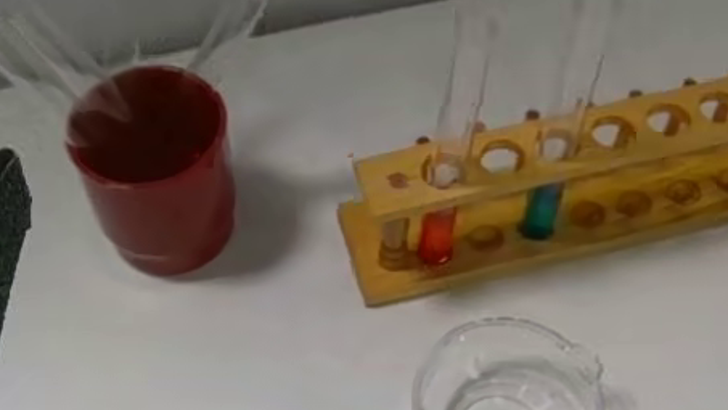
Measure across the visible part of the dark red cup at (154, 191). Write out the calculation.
Physical size ≈ 11.4 cm
Edge pixels: (139, 66), (164, 275)
Size in pixels = sqrt((164 - 139)^2 + (275 - 66)^2) = 210 px
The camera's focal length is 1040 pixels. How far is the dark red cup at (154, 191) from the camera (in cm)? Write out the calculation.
Depth = focal length * physical size / size in pixels = 1040 * 11.4 / 210 = 56.5 cm
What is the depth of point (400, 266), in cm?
55.9
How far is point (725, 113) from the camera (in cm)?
52.9
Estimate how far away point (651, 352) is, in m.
0.54
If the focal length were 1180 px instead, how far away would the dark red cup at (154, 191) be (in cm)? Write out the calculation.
Depth = focal length * physical size / size in pixels = 1180 * 11.4 / 210 = 64.1 cm
